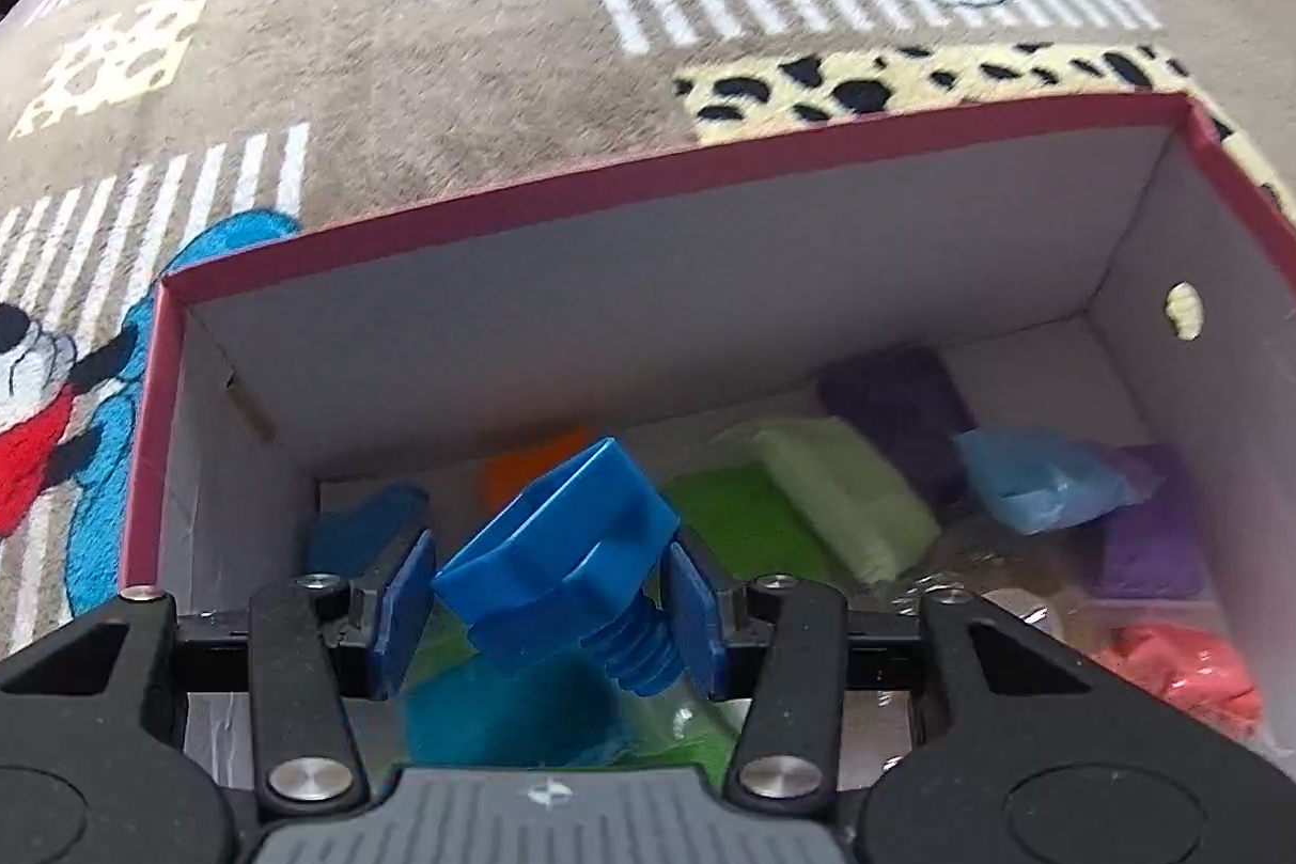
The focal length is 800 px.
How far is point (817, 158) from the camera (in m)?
0.17
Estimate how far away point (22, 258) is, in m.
0.36
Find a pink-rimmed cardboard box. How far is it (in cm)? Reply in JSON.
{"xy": [1025, 239], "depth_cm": 20.7}
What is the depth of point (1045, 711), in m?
0.06
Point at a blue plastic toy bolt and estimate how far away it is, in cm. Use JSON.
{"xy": [556, 572], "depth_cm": 12.4}
